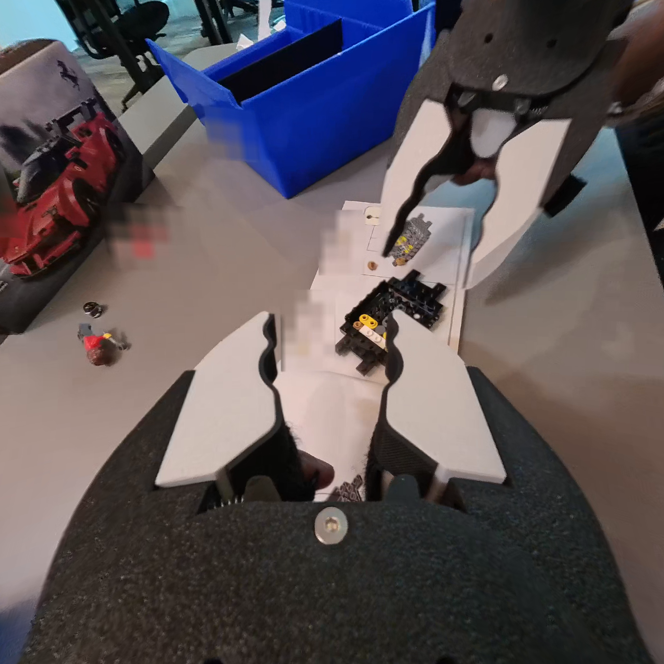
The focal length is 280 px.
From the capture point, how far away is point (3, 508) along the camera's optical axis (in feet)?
0.660

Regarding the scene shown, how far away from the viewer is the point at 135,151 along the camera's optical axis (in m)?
0.361

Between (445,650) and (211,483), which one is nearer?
(445,650)

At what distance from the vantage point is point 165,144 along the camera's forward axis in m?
0.440

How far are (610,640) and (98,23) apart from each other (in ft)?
9.559

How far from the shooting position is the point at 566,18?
13.0 centimetres

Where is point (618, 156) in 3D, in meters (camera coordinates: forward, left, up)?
(0.268, -0.276, 0.169)

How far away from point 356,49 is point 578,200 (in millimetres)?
237

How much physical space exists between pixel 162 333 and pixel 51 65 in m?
0.285

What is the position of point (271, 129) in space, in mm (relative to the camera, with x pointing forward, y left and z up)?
(254, 55, 185)

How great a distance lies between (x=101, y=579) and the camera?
47 millimetres

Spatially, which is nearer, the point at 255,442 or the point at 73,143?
the point at 255,442

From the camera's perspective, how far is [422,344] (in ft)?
0.333

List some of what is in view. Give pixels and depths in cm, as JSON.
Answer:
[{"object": "grey tabletop", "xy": [201, 287], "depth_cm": 27.7}, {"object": "open white instruction booklet", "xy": [449, 244], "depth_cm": 24.9}, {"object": "black brick assembly", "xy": [395, 316], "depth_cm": 12.1}, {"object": "blue bin", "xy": [305, 108], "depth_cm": 25.7}]

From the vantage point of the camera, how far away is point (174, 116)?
0.490 metres

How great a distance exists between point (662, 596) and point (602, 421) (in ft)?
0.259

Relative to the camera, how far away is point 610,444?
6.30 inches

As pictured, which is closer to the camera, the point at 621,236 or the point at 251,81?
the point at 621,236
